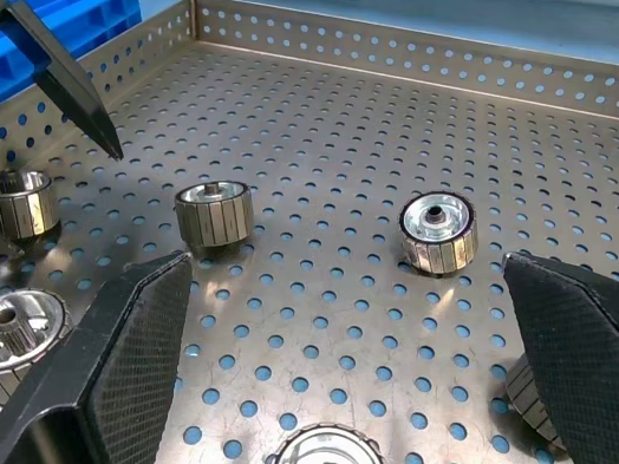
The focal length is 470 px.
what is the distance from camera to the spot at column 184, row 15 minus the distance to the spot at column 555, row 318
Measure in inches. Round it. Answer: approx. 12 inches
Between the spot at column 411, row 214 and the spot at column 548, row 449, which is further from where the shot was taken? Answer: the spot at column 411, row 214
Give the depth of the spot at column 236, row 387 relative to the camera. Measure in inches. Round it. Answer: approx. 7 inches
